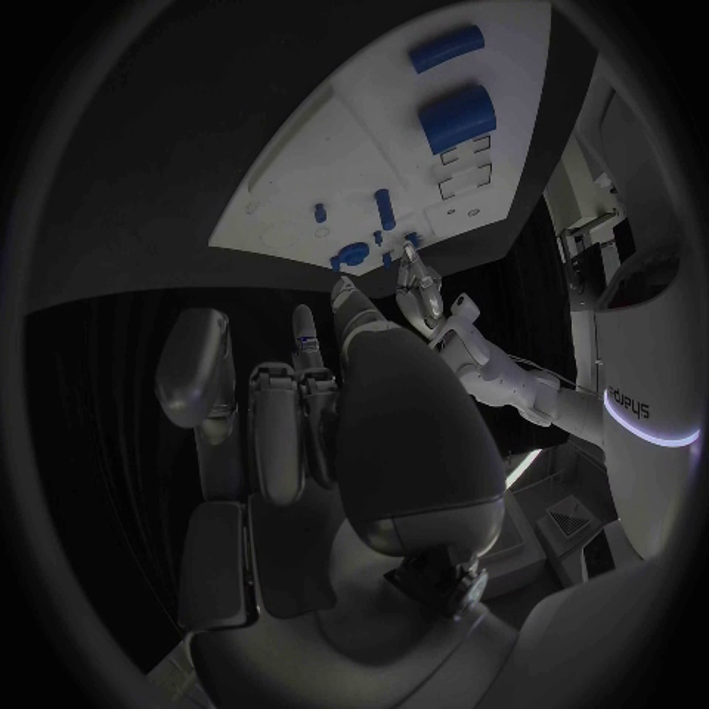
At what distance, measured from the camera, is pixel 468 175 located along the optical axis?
16.8 centimetres

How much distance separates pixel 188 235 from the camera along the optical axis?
0.186 m

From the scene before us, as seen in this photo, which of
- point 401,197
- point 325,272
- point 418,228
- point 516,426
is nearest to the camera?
point 401,197

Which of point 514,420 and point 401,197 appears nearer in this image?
point 401,197

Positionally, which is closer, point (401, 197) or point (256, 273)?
point (401, 197)

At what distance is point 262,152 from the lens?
0.132 meters

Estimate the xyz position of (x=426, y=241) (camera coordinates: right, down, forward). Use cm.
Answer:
(16.2, -19.0, 37.8)

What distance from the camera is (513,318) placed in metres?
1.045

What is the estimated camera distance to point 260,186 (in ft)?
0.485

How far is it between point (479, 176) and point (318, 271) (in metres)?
0.353

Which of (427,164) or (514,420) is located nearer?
(427,164)

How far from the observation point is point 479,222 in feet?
1.020

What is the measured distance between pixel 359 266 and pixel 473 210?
27.4cm

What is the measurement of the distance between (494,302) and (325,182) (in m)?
1.328

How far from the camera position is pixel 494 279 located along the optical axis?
1068mm

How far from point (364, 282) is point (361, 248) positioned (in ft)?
0.862

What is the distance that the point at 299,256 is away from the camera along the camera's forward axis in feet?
1.105

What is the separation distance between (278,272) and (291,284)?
86 mm

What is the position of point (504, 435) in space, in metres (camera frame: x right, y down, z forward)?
(1.047, 0.444, 1.058)

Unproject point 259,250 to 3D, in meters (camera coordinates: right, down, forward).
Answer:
(-0.142, -0.130, 0.276)

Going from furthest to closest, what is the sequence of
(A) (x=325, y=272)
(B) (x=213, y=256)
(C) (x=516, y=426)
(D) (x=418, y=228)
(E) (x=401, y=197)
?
(C) (x=516, y=426)
(A) (x=325, y=272)
(D) (x=418, y=228)
(B) (x=213, y=256)
(E) (x=401, y=197)

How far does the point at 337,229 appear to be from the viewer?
285 mm

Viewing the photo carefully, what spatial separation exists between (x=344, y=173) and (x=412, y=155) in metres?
0.076
